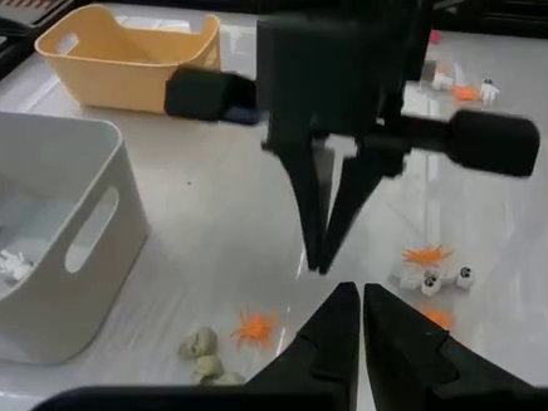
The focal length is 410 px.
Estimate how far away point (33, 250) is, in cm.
28.8
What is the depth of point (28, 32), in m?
0.45
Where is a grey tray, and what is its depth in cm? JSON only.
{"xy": [58, 245], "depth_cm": 20.1}
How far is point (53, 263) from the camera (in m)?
0.20
